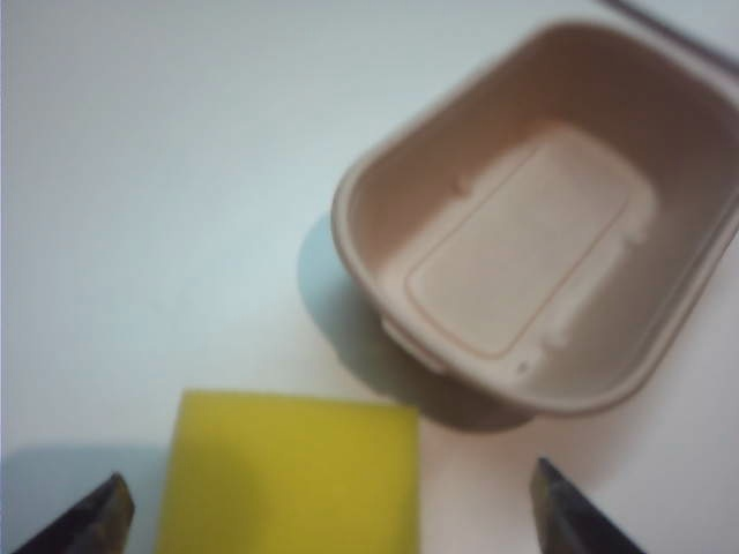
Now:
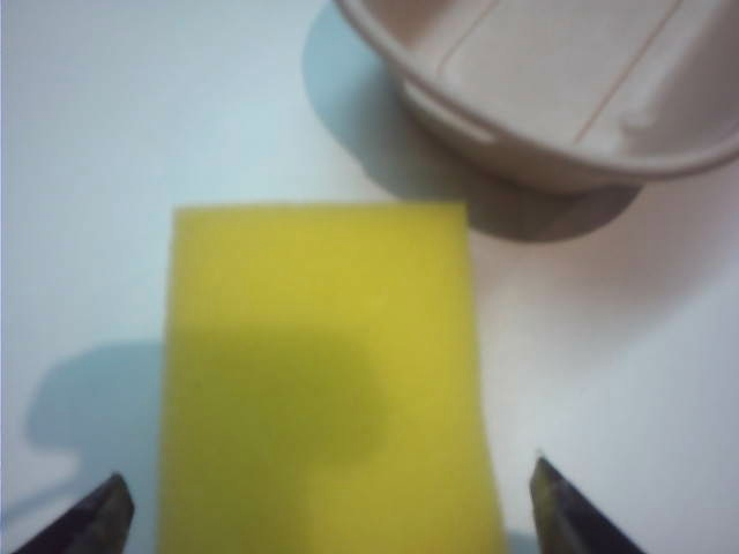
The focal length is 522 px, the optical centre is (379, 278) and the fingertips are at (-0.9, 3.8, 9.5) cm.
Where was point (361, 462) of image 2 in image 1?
out of view
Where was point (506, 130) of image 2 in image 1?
[453, 366]
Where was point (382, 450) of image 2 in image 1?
out of view
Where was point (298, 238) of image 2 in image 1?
[286, 422]
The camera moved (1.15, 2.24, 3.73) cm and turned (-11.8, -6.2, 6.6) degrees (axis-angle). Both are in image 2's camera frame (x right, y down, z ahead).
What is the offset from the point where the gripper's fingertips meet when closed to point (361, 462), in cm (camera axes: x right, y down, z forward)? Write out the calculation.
In image 1: out of view, so can't triangulate
Depth by eye ≈ 10.8 cm
Right of the camera = (x - centre x) · depth / focal length = (361 - 379) · 10.8 / 522 = -0.4 cm
Down from the camera = (y - centre y) · depth / focal length = (462 - 278) · 10.8 / 522 = 3.8 cm
Offset = (right, down, depth) - fingertips = (-0.4, 3.8, 10.8) - (-0.9, 3.8, 9.5) = (0.5, 0.0, 1.3) cm
Is that point where the fingertips would close? maybe
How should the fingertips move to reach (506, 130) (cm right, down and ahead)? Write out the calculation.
In image 1: (453, 366)
Lens distortion: small
Without the rotation = (453, 366) rotated by (11.8, 6.2, -6.6) degrees = (514, 246)
Shift in y = 246 - 130 = 116 px
Pixels from centre = 246 - 278 = -32 px
Depth = (focal length · move down - pixels from centre · move ahead) / shift = (522 · 2.24 - (-32) · 3.73) / 116 = (1169.28 - (-119.36)) / 116 = 1288.64 / 116 = 11.1 cm
Right of the camera = (x - centre x) · depth / focal length = (506 - 379) · 11.1 / 522 = 2.7 cm
Down from the camera = (y - centre y) · depth / focal length = (130 - 278) · 11.1 / 522 = -3.1 cm
Offset = (right, down, depth) - fingertips = (2.7, -3.1, 11.1) - (-0.9, 3.8, 9.5) = (3.6, -6.9, 1.6) cm
Is that point where the fingertips would close? no
